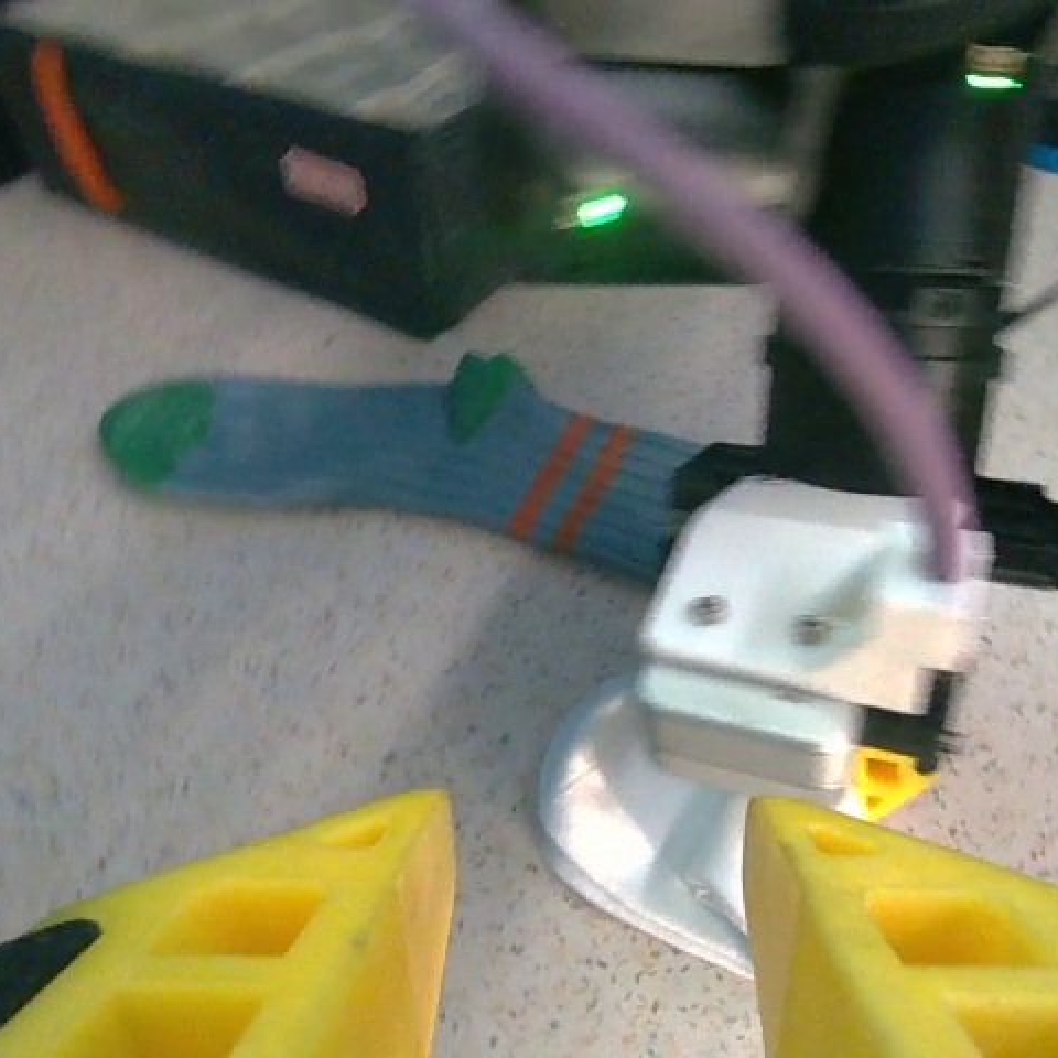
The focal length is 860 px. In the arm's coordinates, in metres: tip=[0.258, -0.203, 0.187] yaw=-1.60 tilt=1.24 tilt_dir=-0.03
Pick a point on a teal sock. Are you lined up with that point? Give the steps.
Teal sock: pixel (364, 452)
Where the gripper would land if it went straight down: below the picture
Error right in the picture ≈ -0.105 m
Error up in the picture ≈ 0.244 m
Picture right, in the arm's axes = (cos(yaw), sin(yaw)) = (cos(-1.60), sin(-1.60)) = (-0.029, -1.000)
Picture up, in the arm's axes = (-sin(yaw), cos(yaw)) = (1.000, -0.029)
Move = error right · picture right + error up · picture up = -0.105 · (-0.029, -1.000) + 0.244 · (1.000, -0.029) = (0.247, 0.098) m
Target = tip + move = (0.258, -0.203) + (0.247, 0.098) = (0.505, -0.105) m
Length of the move = √(0.247² + 0.098²) = 0.266 m
Lined up (within 0.02 m)? 0.266 ≥ 0.02, so no
